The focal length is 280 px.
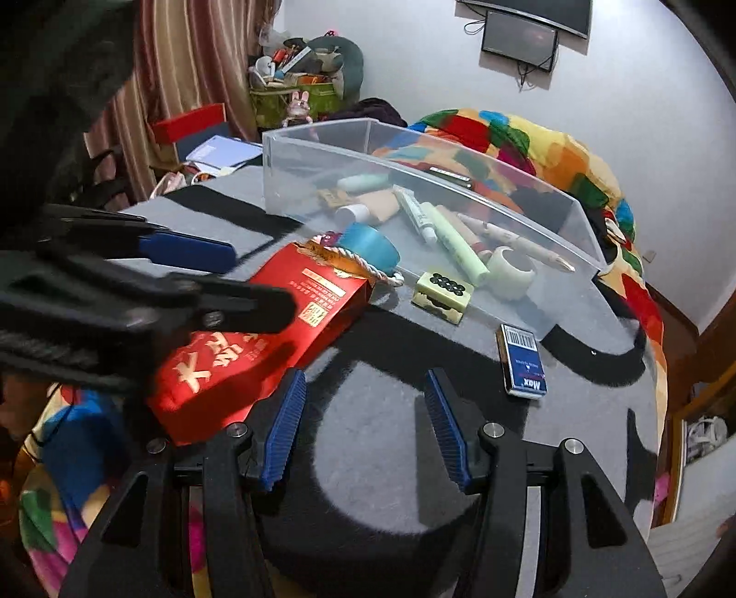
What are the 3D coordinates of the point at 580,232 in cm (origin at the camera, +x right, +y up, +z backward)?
(17.4, 5.8, -17.1)

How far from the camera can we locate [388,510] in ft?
0.298

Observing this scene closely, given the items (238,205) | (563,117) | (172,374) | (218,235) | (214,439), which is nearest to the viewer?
(214,439)

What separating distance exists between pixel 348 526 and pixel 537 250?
164 mm

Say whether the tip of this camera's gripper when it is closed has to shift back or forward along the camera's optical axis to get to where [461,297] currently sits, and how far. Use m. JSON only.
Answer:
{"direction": "forward", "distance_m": 0.036}

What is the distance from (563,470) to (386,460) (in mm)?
73

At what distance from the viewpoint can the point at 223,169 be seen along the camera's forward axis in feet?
2.301

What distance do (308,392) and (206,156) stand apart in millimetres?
931

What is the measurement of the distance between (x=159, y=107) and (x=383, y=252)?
1.888m

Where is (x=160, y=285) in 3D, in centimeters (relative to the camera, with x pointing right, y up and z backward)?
(-5.3, 0.5, -6.1)

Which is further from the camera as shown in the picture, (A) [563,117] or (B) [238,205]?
(A) [563,117]

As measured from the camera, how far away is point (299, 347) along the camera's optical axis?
0.420ft

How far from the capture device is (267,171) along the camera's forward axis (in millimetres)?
211

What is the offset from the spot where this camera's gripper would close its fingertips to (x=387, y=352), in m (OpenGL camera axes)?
(0.012, 0.012, -0.019)

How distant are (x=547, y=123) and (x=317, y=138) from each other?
1640 millimetres

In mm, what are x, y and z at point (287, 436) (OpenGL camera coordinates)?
(-24, -42, -83)

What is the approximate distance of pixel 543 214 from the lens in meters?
0.243

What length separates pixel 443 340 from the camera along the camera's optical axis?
0.160 metres

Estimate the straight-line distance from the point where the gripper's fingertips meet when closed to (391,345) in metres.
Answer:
0.031

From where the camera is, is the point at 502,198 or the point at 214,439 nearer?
the point at 214,439

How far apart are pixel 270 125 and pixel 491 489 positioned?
2064mm

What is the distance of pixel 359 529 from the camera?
84 millimetres

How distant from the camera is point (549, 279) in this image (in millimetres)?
141

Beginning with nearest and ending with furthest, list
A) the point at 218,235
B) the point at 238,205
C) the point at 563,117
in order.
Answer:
the point at 218,235
the point at 238,205
the point at 563,117

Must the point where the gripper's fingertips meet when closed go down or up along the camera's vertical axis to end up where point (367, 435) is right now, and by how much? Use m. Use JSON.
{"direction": "down", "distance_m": 0.020}

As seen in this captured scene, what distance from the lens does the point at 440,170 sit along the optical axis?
0.859 feet

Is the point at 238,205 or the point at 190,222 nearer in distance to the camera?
the point at 190,222
